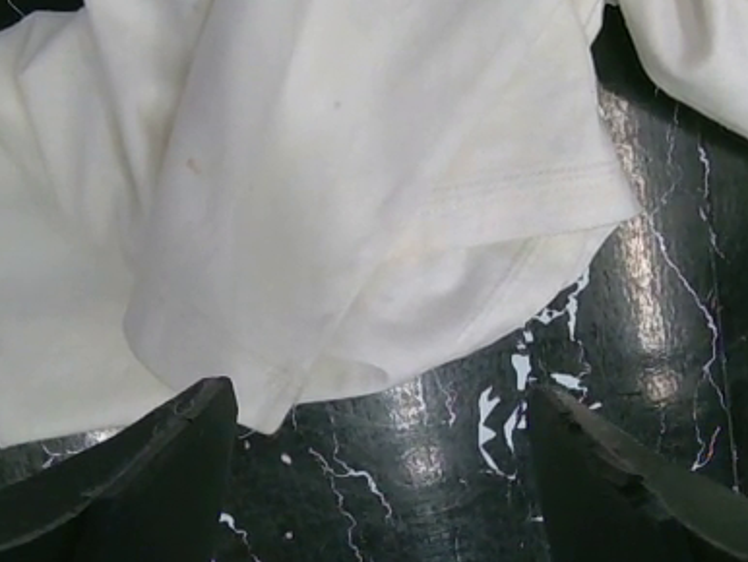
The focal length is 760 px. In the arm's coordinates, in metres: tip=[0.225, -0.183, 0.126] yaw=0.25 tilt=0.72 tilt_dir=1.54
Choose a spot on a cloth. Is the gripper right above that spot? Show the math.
Cloth: at (303, 163)
Where the gripper would land: (314, 315)
Error right in the picture ≈ -0.003 m
Error up in the picture ≈ 0.046 m
Picture right, in the arm's axes = (cos(yaw), sin(yaw)) = (cos(0.25), sin(0.25)) = (0.969, 0.247)
Picture up, in the arm's axes = (-sin(yaw), cos(yaw)) = (-0.247, 0.969)
Move = error right · picture right + error up · picture up = -0.003 · (0.969, 0.247) + 0.046 · (-0.247, 0.969) = (-0.014, 0.044) m
Target = tip + move = (0.225, -0.183) + (-0.014, 0.044) = (0.211, -0.139) m
Length of the move = √((-0.014)² + 0.044²) = 0.046 m
Lined up (within 0.02 m)? 0.046 ≥ 0.02, so no
